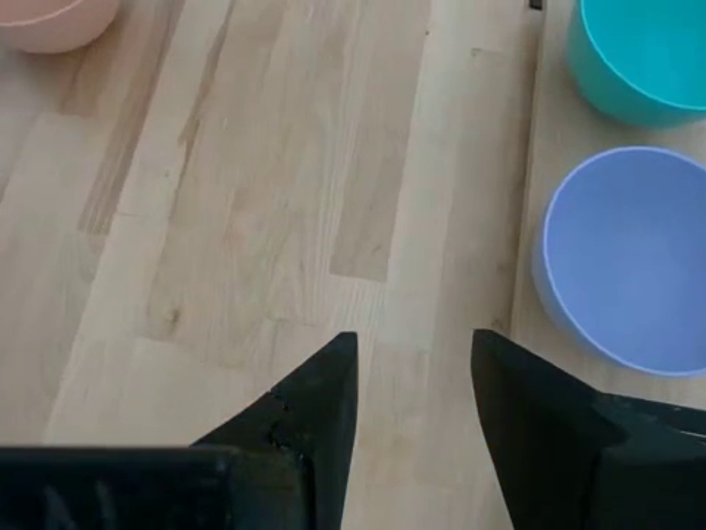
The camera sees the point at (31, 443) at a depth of 35 centimeters.
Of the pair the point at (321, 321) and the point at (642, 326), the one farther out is the point at (321, 321).
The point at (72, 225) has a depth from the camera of 40 centimeters.
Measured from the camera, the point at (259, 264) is 40 centimeters away.
